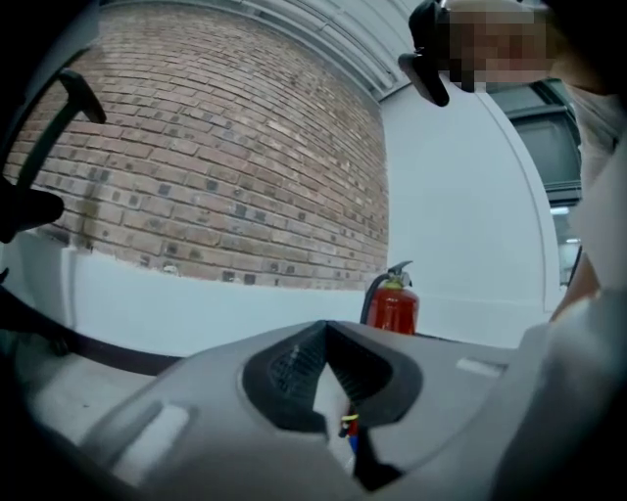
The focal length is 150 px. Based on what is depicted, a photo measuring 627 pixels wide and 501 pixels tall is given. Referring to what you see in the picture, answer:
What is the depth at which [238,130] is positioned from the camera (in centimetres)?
45.7

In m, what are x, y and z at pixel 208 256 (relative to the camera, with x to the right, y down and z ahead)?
(-0.352, 0.027, 0.408)

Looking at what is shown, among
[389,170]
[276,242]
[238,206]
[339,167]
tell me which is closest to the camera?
[238,206]

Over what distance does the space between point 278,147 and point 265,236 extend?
40.3 cm

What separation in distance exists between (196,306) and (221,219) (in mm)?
290

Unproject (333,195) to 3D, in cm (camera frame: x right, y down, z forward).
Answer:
(7.9, -28.0, 74.5)

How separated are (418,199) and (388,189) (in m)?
0.278

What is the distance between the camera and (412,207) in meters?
0.959

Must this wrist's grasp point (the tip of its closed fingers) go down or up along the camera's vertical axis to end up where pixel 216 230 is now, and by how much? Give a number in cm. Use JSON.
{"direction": "up", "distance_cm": 11.3}

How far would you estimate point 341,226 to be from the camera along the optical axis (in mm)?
768

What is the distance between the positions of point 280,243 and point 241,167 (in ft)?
1.071

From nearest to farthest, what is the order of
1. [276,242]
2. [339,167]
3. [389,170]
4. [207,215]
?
[207,215]
[276,242]
[339,167]
[389,170]

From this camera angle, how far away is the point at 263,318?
0.478m

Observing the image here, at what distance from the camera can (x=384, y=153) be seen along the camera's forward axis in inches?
45.50

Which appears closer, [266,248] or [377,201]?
[266,248]

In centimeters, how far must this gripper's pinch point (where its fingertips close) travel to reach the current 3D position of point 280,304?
47.6

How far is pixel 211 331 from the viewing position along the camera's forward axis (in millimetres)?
364

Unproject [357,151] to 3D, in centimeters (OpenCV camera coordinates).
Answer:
(26.7, -67.5, 89.8)

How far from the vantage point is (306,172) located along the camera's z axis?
64.7 centimetres

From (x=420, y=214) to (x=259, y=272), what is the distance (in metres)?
1.066

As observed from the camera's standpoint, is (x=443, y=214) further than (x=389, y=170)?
No

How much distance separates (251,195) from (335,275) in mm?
523

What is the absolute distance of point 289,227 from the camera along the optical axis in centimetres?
59.0

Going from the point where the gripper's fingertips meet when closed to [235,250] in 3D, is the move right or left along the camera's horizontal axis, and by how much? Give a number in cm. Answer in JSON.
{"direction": "left", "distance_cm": 28.9}

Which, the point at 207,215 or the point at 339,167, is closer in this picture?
the point at 207,215

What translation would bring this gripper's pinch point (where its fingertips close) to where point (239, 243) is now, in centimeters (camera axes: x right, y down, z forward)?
(-27.9, -7.2, 36.2)

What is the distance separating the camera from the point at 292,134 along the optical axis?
1.986 feet
